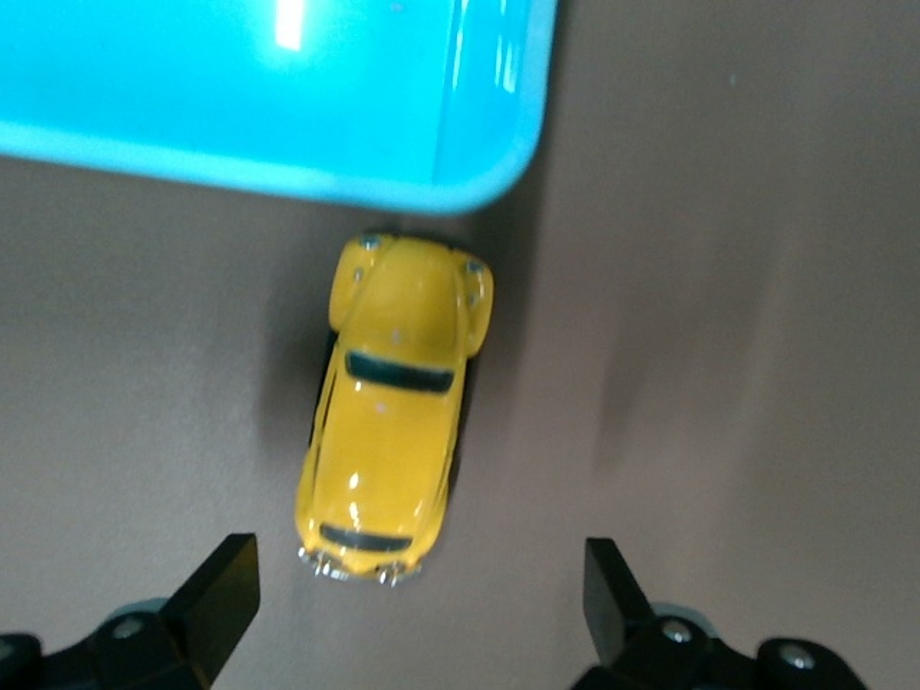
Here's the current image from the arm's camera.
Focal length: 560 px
How far must the end effector travel sideways and vertically to aim directly at the yellow beetle car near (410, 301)? 4 mm to the left, 73 mm up
